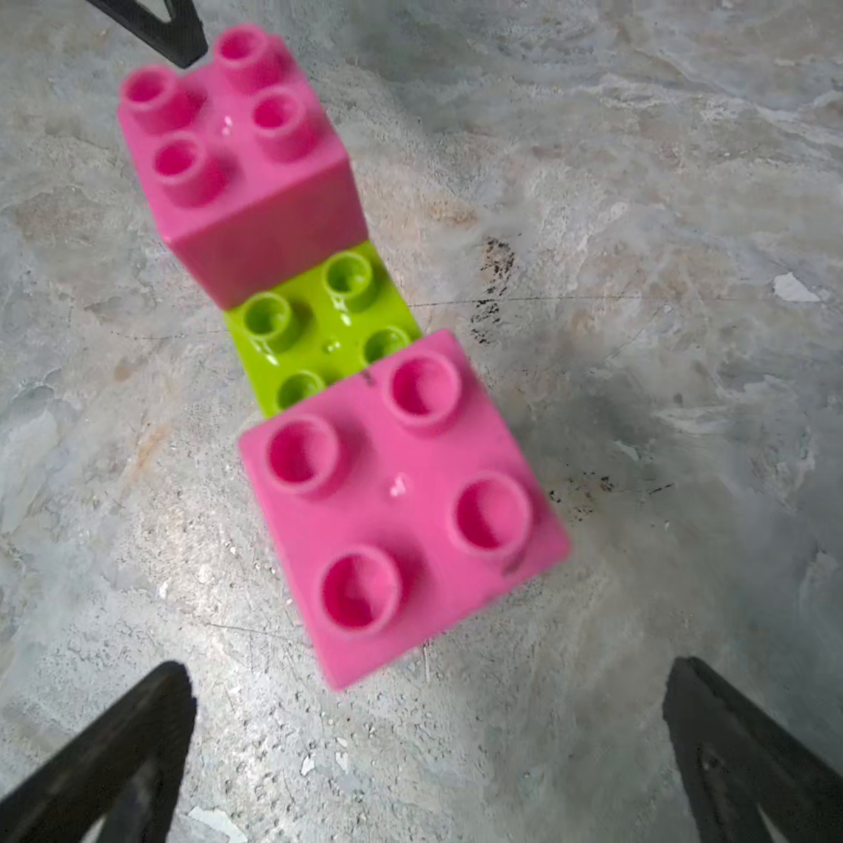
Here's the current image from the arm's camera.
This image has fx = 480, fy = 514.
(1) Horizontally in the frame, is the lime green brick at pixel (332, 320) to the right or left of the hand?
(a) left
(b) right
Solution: (a)
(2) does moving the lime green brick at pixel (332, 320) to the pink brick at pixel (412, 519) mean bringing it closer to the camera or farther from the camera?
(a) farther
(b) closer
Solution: (b)
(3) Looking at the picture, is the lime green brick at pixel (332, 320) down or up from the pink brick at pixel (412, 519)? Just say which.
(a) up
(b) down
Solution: (a)
